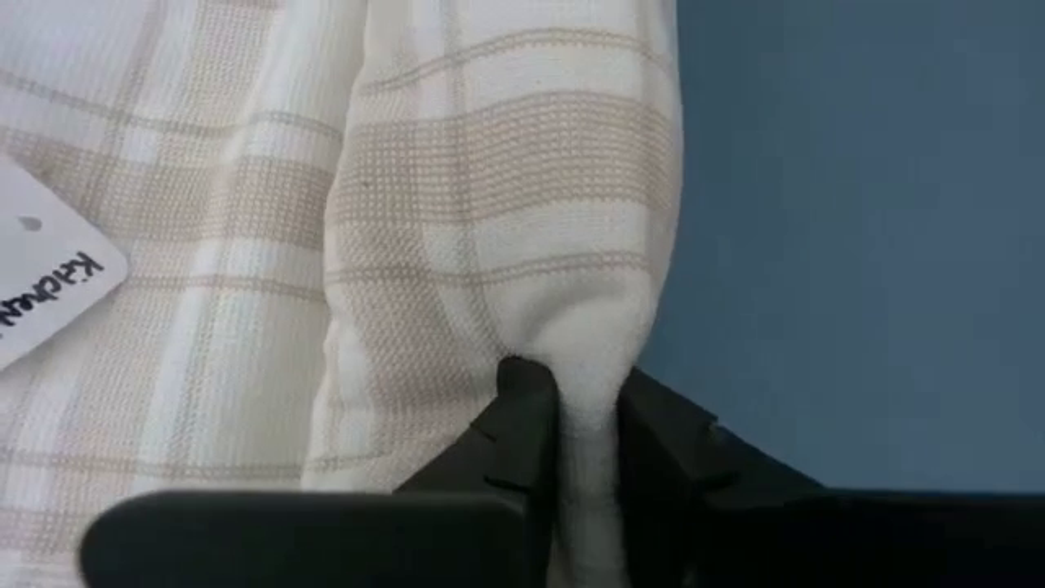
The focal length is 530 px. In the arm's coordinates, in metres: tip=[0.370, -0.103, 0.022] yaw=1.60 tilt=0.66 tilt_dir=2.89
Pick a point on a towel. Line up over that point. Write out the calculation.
Towel: at (590, 368)
Going straight down, the gripper lands at: (575, 392)
Offset right in the picture ≈ -0.002 m
Offset up in the picture ≈ 0.002 m
Picture right, in the arm's axes = (cos(yaw), sin(yaw)) = (cos(1.60), sin(1.60)) = (-0.029, 1.000)
Picture up, in the arm's axes = (-sin(yaw), cos(yaw)) = (-1.000, -0.029)
Move = offset right × picture right + offset up × picture up = -0.002 × (-0.029, 1.000) + 0.002 × (-1.000, -0.029) = (-0.002, -0.002) m
Goal = tip + move = (0.370, -0.103) + (-0.002, -0.002) = (0.368, -0.105) m
Length of the move = √((-0.002)² + (-0.002)²) = 0.003 m
Lined up before moving (within 0.02 m)? 0.003 < 0.02, so yes
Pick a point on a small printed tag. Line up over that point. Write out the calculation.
Small printed tag: at (40, 268)
Going straight down, the gripper lands at: (575, 392)
Offset right in the picture ≈ -0.119 m
Offset up in the picture ≈ 0.027 m
Picture right, in the arm's axes = (cos(yaw), sin(yaw)) = (cos(1.60), sin(1.60)) = (-0.029, 1.000)
Picture up, in the arm's axes = (-sin(yaw), cos(yaw)) = (-1.000, -0.029)
Move = offset right × picture right + offset up × picture up = -0.119 × (-0.029, 1.000) + 0.027 × (-1.000, -0.029) = (-0.024, -0.120) m
Goal = tip + move = (0.370, -0.103) + (-0.024, -0.120) = (0.346, -0.223) m
Length of the move = √((-0.024)² + (-0.120)²) = 0.122 m
Lined up before moving (within 0.02 m)? 0.122 ≥ 0.02, so no
